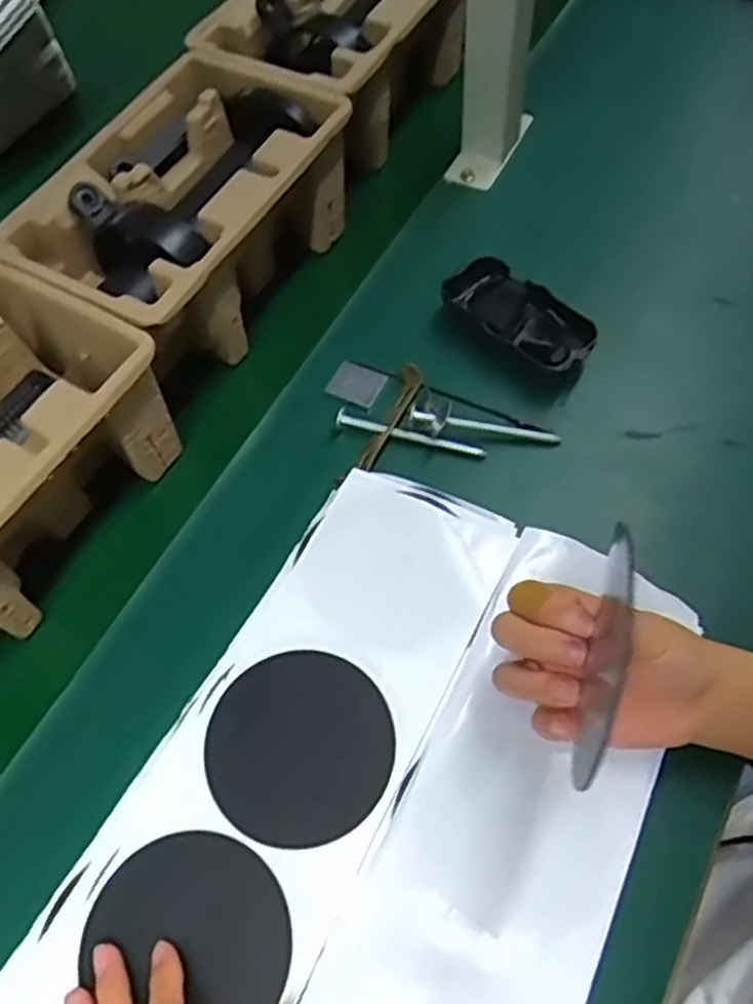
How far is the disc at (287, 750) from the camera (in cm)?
38.7
